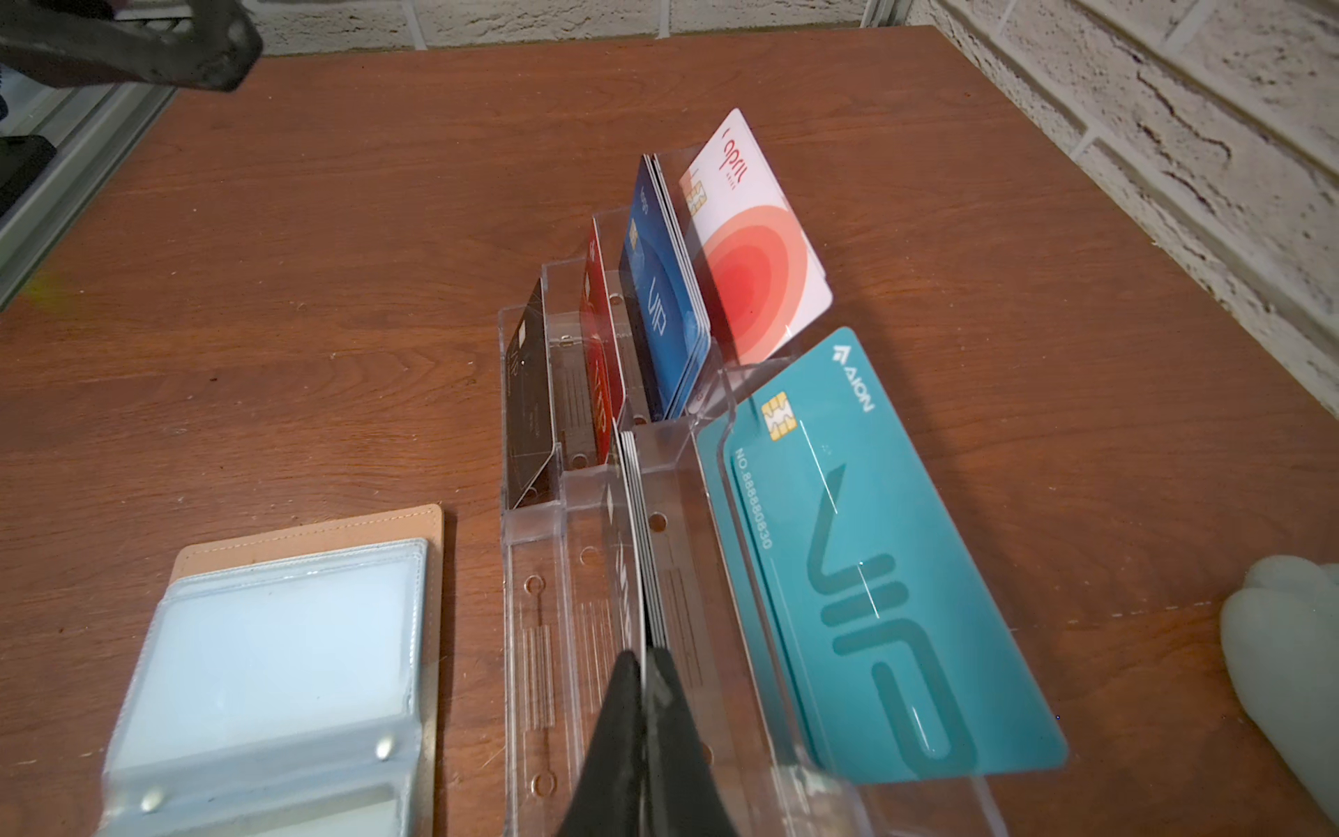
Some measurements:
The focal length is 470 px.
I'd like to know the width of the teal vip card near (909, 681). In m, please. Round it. 0.05 m
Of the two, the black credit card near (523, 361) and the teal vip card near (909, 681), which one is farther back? The black credit card, I'd say.
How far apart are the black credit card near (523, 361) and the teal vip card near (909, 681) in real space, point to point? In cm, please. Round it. Just about 18 cm.
